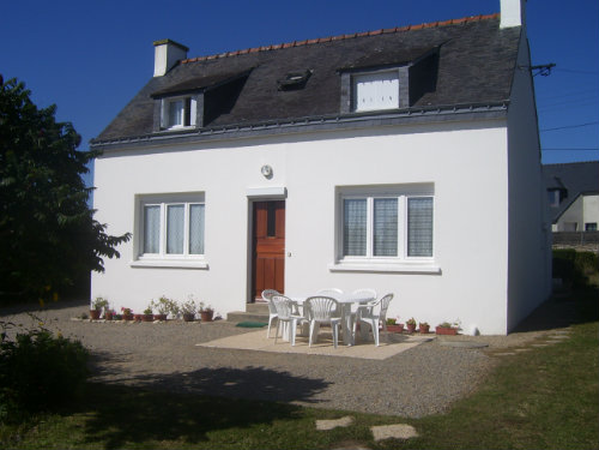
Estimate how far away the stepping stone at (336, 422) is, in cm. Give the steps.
Edge pixels: (315, 426), (352, 421)
Physical span ≈ 35.3 cm
Span in pixels = sqrt((352 - 315)^2 + (426 - 421)^2) = 37 px
Focal length ≈ 620 px
Distance = focal length * physical span / span in pixels = 620 * 35.3 / 37 = 591.5 cm
